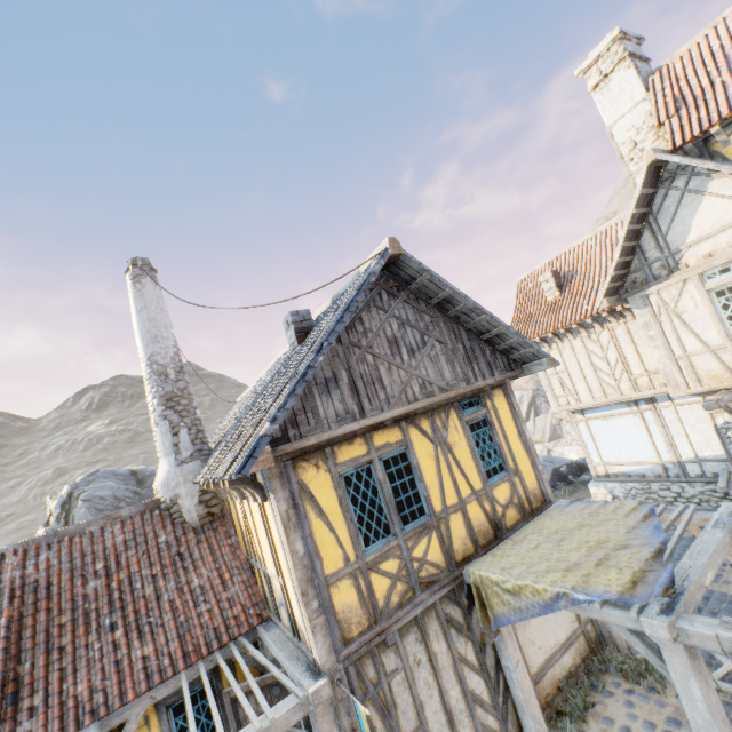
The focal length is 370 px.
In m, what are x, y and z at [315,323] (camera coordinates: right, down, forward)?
(-1.21, -1.02, 8.69)

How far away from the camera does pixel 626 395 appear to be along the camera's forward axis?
1212cm

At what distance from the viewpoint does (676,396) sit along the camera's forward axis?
32.7ft

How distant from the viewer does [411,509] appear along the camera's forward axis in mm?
6316

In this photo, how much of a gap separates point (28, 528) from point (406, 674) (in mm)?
60384

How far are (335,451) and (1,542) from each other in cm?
5856

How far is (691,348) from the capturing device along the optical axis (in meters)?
9.47

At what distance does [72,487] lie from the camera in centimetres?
1409

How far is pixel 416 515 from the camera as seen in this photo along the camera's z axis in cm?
634

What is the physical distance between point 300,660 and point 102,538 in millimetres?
5389

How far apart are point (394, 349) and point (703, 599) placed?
889cm

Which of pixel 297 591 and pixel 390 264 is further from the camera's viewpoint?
pixel 390 264

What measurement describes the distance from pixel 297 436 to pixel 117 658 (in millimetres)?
5267

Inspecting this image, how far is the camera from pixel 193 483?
28.6 ft

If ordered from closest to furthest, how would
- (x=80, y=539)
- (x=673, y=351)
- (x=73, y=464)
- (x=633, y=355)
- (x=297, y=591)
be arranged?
1. (x=297, y=591)
2. (x=80, y=539)
3. (x=673, y=351)
4. (x=633, y=355)
5. (x=73, y=464)

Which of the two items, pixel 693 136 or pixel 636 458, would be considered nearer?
pixel 693 136

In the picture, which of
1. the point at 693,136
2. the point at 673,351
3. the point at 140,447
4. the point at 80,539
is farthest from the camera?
the point at 140,447

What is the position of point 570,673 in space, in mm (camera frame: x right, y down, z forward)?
(3924, 5903, 7035)

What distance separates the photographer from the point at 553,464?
18.0 metres

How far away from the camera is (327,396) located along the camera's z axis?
19.3ft

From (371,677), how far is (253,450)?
383 centimetres

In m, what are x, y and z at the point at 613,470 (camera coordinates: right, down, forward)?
(9.24, 3.90, 13.66)

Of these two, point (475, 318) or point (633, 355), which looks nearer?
point (475, 318)
